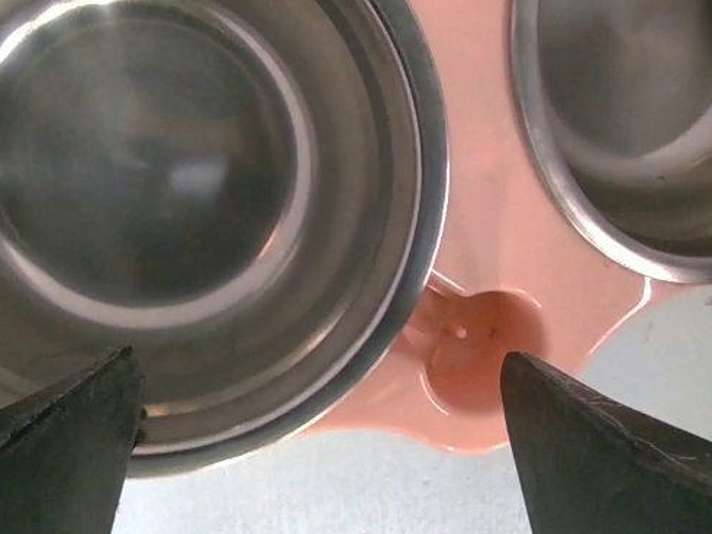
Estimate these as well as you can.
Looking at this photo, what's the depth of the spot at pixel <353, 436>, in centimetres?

21.6 centimetres.

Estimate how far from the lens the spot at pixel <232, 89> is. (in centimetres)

15.0 centimetres.

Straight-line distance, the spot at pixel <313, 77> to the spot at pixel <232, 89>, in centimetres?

2.1 centimetres.

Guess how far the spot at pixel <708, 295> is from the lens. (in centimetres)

24.5 centimetres.

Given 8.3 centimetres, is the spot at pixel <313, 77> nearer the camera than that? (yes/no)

No.

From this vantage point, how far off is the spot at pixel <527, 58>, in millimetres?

142 millimetres.

